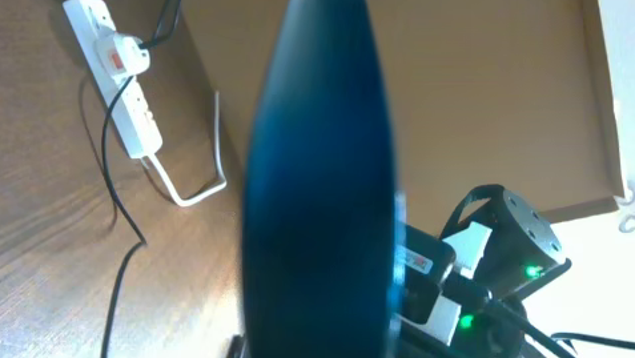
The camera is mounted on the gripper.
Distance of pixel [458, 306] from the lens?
Close to 0.224 m.

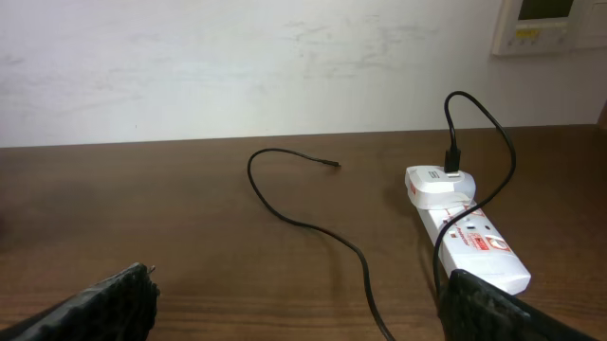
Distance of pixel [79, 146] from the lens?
Close to 0.643 m.

